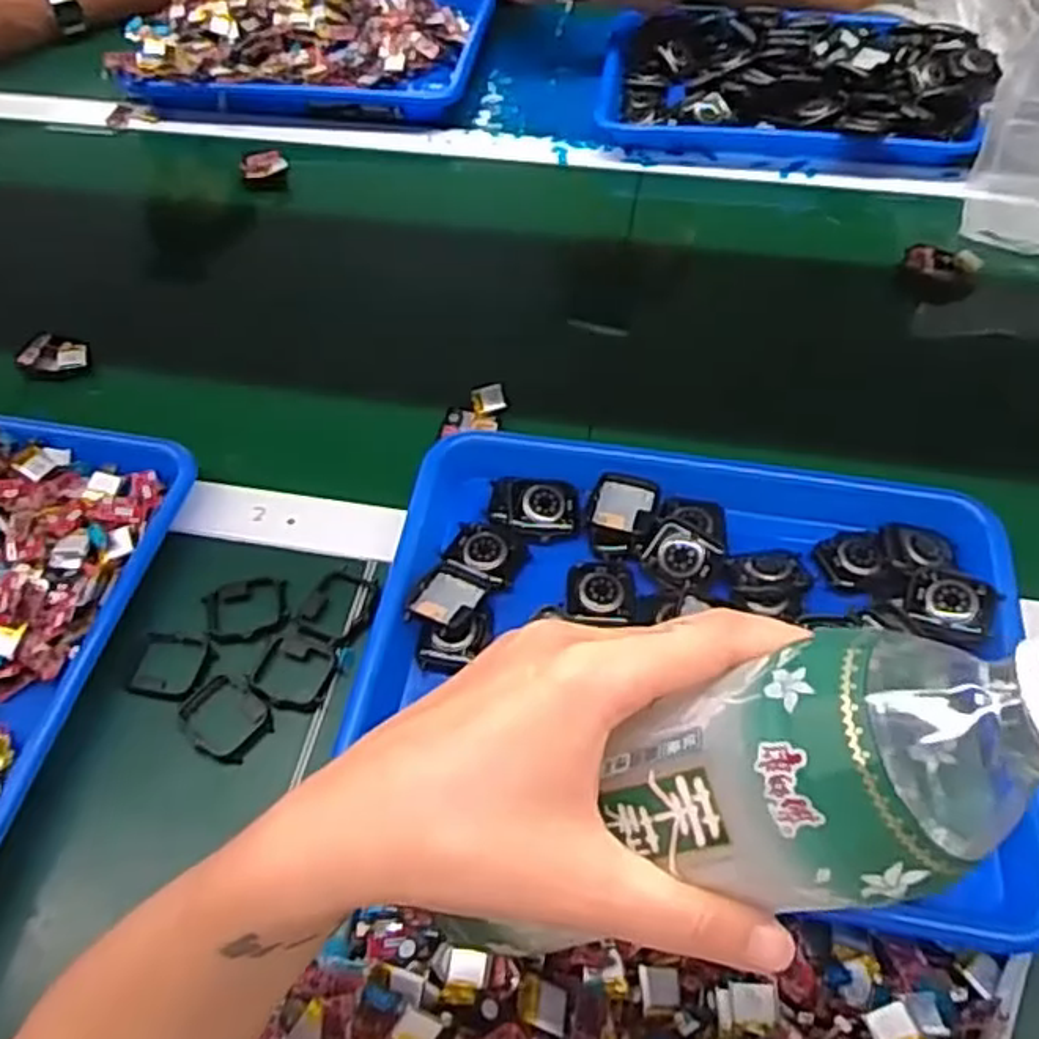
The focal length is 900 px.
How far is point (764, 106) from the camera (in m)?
0.781
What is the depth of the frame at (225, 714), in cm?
48.4
